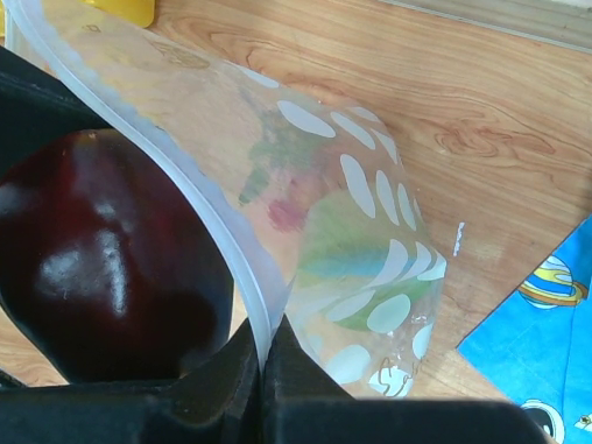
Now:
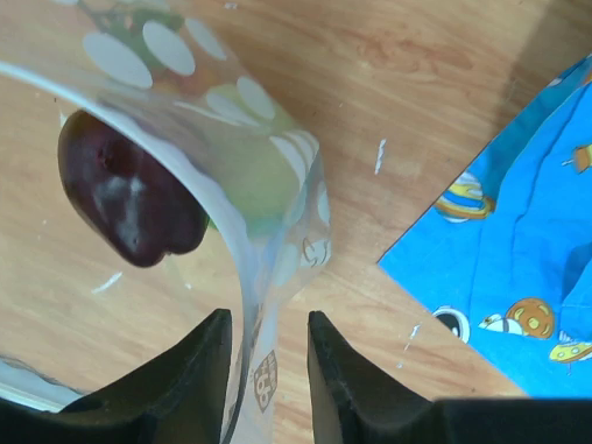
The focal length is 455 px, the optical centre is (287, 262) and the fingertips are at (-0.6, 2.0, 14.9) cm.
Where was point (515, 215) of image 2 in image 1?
out of view
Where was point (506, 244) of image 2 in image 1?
out of view
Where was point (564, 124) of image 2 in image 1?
out of view
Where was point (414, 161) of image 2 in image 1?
[495, 244]
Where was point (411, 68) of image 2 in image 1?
[490, 153]
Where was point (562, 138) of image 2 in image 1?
out of view
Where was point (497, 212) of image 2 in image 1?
[590, 300]
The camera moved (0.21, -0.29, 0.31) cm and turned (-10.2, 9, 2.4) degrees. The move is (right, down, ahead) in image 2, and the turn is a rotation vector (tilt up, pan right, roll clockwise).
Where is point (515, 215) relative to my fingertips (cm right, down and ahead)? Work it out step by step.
Same point in image 1: out of view, so can't triangulate
Estimated depth ~ 33.4 cm
Right of the camera ~ 16.9 cm
Down from the camera ~ -3.5 cm
Offset = (right, down, depth) - fingertips = (16.9, -3.5, 33.4) - (-0.6, 2.0, 14.9) = (17.5, -5.5, 18.5) cm
Between the fingers? no
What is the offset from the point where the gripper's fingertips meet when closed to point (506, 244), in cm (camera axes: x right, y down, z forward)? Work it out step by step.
Same point in image 1: out of view, so can't triangulate
Estimated depth ~ 34.3 cm
Right of the camera = (x - centre x) * depth / focal length = (506 - 287) * 34.3 / 455 = 16.5 cm
Down from the camera = (y - centre y) * depth / focal length = (244 - 262) * 34.3 / 455 = -1.4 cm
Offset = (right, down, depth) - fingertips = (16.5, -1.4, 34.3) - (-0.6, 2.0, 14.9) = (17.1, -3.4, 19.4) cm
Between the fingers? no
